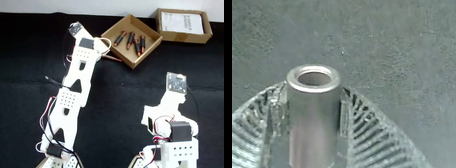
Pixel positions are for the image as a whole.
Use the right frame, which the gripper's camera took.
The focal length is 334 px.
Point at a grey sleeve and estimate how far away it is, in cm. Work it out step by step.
Pixel: (312, 121)
Edges: (289, 120), (340, 118)
Span in the image = √((340 − 289)² + (120 − 118)²) = 51 px
True span ≈ 1.9 cm
Distance from the camera = focal length × true span / span in the image = 334 × 1.9 / 51 = 12.4 cm
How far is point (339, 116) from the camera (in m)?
0.128
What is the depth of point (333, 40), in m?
0.235
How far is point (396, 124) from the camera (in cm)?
23.0
